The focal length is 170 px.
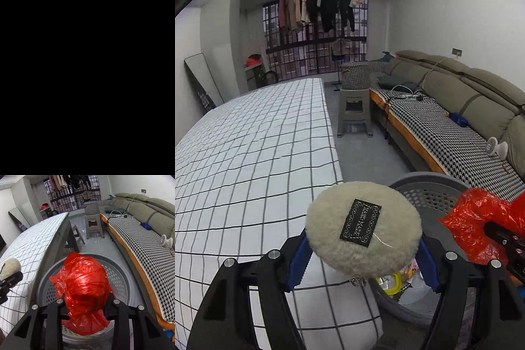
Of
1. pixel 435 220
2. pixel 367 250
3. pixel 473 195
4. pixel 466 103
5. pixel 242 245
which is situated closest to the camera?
pixel 367 250

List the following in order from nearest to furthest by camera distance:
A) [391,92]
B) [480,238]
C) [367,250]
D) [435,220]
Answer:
1. [367,250]
2. [480,238]
3. [435,220]
4. [391,92]

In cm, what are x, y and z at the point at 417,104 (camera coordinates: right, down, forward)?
(56.2, -61.3, 123.4)

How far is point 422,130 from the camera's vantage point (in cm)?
91.5

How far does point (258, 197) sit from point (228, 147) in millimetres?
241

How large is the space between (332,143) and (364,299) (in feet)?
0.90

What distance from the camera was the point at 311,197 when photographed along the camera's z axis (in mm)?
230

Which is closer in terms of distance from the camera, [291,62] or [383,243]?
[383,243]

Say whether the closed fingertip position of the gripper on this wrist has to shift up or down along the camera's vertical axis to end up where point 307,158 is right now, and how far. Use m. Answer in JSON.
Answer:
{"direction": "up", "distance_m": 0.069}

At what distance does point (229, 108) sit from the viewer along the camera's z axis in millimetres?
643

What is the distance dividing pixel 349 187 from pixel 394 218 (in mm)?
34

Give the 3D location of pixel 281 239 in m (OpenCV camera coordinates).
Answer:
(-0.089, 0.080, 0.186)

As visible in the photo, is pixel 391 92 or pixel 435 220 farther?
pixel 391 92

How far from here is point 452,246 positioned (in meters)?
0.30

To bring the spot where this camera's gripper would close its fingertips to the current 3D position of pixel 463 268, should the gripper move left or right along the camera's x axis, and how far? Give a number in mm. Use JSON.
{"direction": "right", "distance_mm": 45}

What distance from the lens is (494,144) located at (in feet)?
2.32

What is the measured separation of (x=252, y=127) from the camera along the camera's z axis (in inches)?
16.77

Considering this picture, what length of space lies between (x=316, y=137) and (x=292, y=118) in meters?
0.14

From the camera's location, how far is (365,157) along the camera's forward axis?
1.47 meters

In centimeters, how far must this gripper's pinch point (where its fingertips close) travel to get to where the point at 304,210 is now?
11.3

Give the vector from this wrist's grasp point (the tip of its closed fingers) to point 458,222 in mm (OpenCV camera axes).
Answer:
(106, 12, 15)

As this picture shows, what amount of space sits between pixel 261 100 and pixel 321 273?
29.41 inches

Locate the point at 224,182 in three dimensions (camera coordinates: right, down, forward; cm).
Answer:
(-25.8, 1.2, 26.3)

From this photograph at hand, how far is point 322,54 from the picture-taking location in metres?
3.01

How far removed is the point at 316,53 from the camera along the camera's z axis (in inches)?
116.50

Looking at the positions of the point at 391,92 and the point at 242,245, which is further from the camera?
the point at 391,92

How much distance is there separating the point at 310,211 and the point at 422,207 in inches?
12.05
